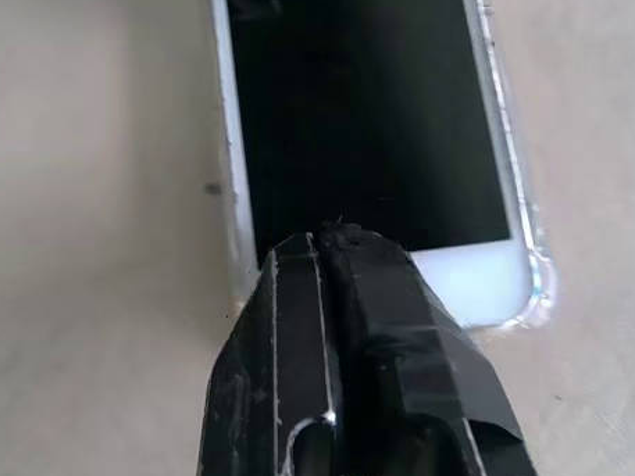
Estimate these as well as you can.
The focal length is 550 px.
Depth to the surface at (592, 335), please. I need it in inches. It's roughly 4.4 in from the lens.
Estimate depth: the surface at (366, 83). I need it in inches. Close to 4.4 in.
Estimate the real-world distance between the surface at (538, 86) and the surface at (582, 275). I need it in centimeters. Approximately 3.9 cm.
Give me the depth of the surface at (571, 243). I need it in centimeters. Close to 11.2 cm.
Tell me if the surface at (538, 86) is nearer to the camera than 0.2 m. yes
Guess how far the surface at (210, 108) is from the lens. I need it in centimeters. The depth is 11.3 cm.
